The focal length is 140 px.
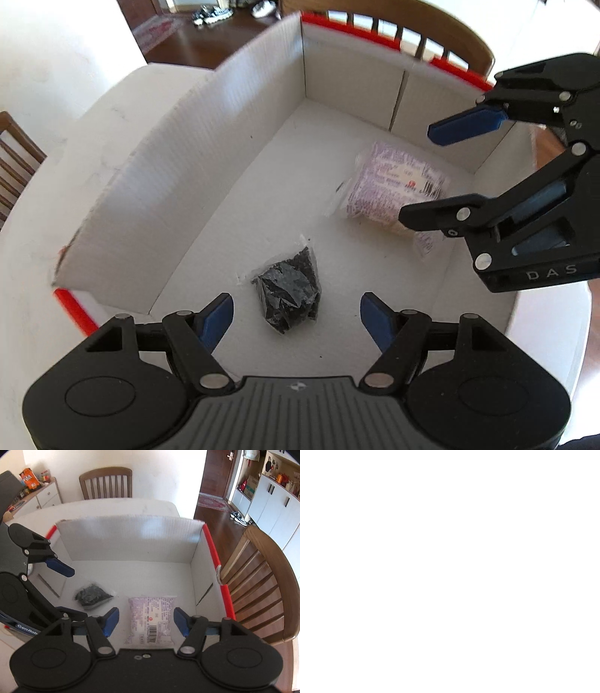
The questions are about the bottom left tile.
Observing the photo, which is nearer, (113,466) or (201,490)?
(113,466)

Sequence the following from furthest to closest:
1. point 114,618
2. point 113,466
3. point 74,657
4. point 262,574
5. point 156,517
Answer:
point 262,574
point 113,466
point 156,517
point 114,618
point 74,657

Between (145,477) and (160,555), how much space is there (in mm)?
1005

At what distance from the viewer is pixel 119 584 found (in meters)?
0.264

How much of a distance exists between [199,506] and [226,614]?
93.58 inches

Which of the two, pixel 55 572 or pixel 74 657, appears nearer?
pixel 74 657

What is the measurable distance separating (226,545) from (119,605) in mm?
1690

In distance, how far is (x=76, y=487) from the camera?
37.55 inches

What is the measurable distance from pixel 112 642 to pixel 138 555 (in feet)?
0.576

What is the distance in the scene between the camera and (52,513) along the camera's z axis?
0.455 metres

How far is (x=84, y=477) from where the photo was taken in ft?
2.718

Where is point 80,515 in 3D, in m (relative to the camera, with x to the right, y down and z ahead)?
(-0.240, -0.226, 0.423)

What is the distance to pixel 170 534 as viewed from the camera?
23.8cm

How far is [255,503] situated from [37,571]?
252.0cm

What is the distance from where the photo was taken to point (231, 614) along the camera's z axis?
0.411 feet

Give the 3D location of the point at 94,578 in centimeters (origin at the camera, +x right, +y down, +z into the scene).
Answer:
(-10.7, 0.0, 27.1)

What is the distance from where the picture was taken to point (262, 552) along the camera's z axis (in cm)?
37.9

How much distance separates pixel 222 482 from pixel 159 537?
2993 mm

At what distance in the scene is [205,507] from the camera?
2.015 metres

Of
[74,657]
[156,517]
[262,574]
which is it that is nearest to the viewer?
[74,657]

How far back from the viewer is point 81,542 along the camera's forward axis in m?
0.255

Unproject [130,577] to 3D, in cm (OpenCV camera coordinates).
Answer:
(-3.3, 0.0, 27.4)
